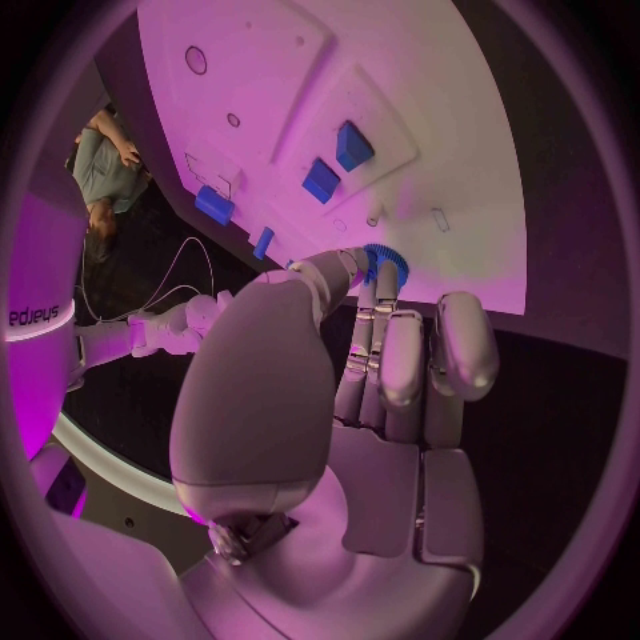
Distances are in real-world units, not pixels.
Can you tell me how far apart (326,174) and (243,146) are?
8.9cm

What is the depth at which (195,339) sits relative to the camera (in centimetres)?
35.0

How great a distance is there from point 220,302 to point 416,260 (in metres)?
0.372

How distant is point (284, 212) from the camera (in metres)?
0.209

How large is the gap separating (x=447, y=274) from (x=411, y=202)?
0.077 m

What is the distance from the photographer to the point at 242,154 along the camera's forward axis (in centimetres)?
14.3

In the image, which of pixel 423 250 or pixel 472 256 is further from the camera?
pixel 423 250

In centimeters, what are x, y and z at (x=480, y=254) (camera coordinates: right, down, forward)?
(12.7, -4.3, 10.9)

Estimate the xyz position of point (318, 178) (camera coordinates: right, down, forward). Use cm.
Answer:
(-0.3, -8.0, 11.2)

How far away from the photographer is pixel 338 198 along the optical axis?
0.462 feet

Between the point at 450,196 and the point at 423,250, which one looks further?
the point at 423,250

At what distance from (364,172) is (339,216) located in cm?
6.7

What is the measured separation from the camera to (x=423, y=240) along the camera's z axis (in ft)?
0.453

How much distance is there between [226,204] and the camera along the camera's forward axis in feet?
0.767

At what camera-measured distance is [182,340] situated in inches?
13.70

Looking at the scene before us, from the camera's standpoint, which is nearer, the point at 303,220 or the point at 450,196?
the point at 450,196

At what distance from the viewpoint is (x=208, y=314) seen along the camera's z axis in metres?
0.352

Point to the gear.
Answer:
(388, 258)
